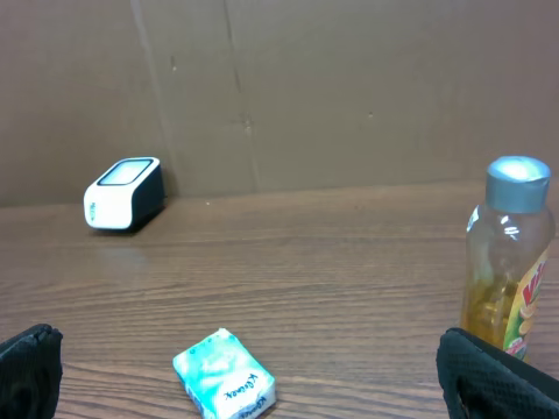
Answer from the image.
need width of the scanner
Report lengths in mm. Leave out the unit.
127
